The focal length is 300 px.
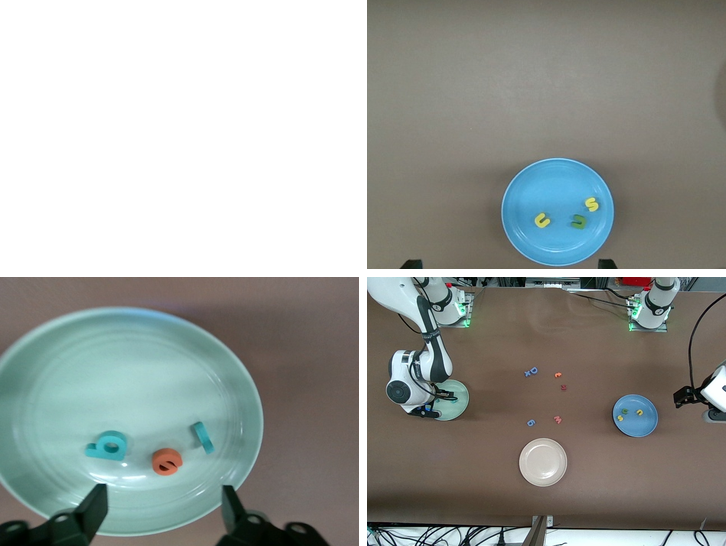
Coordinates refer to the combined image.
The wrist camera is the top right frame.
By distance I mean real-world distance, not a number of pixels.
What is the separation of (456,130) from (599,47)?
28.9 cm

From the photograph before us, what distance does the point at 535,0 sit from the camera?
51.9 centimetres

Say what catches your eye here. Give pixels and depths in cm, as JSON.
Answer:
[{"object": "blue plate", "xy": [544, 185], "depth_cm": 53.2}, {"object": "yellow arch", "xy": [542, 221], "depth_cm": 53.2}, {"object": "green arch", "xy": [580, 219], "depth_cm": 53.2}]

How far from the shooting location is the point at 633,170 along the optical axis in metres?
0.54

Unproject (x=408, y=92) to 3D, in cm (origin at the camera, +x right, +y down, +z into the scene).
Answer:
(-24.8, -7.5, 52.2)

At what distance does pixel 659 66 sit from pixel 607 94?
0.326ft

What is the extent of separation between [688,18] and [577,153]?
295 mm

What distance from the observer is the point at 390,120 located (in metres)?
0.52

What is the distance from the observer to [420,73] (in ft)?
1.71

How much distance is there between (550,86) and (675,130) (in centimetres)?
23.4

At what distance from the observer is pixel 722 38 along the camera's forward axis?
52.9 centimetres

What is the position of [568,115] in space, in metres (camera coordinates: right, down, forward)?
(0.039, -0.033, 0.531)

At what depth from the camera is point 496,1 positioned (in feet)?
1.70

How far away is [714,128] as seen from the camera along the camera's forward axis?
538mm

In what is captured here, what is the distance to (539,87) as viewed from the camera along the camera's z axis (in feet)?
1.73
